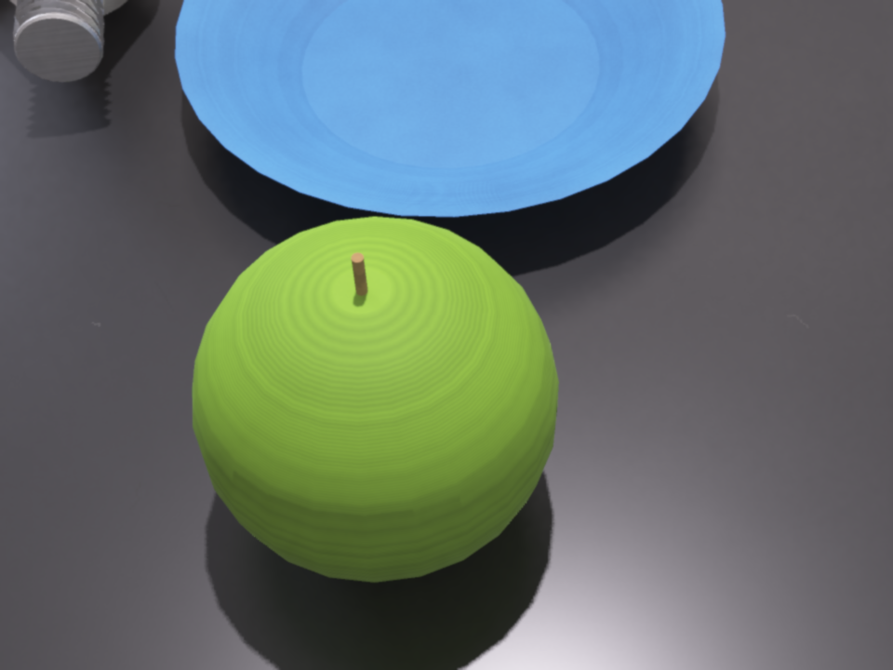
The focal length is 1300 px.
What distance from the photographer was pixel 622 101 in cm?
38.6

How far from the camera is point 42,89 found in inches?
16.25

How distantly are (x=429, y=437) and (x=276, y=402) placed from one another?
3.1 cm

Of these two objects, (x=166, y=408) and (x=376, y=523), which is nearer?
(x=376, y=523)

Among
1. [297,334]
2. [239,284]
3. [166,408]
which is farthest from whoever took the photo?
[166,408]

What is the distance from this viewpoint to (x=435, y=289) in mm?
262

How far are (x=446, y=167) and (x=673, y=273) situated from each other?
0.074 m

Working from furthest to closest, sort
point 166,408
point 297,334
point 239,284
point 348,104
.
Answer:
point 348,104 > point 166,408 > point 239,284 > point 297,334

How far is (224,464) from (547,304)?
0.118 meters

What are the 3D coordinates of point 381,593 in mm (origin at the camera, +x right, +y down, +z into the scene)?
(-15, 60, 301)

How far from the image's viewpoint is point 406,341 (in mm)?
254

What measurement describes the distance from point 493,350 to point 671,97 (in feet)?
0.476

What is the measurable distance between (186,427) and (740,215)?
0.543 ft

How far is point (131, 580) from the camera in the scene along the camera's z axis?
1.003 feet

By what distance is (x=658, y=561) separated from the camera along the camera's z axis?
0.996 ft

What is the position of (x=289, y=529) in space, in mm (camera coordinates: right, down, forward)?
(-32, 40, 263)

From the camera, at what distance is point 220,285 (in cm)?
36.0

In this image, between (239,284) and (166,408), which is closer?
(239,284)

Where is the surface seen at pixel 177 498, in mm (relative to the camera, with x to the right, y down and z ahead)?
(-66, 40, 319)

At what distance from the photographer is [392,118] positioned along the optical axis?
0.393m

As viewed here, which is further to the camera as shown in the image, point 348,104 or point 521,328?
point 348,104

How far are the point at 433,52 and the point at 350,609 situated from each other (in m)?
0.190

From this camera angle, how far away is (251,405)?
257 mm
